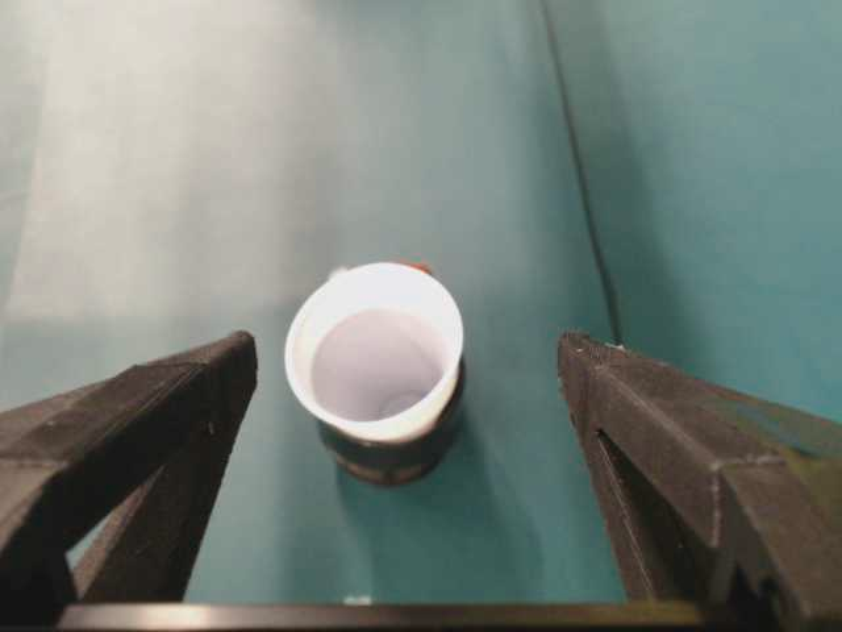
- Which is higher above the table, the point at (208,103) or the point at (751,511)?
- The point at (751,511)
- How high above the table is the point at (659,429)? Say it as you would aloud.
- Thirty-two centimetres
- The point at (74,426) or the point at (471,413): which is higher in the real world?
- The point at (74,426)
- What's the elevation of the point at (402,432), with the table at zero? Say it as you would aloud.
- Seven centimetres
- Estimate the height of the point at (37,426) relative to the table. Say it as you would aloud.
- Thirty-three centimetres
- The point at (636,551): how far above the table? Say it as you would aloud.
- Thirty centimetres
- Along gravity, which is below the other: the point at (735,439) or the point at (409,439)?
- The point at (409,439)
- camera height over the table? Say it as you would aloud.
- Forty centimetres
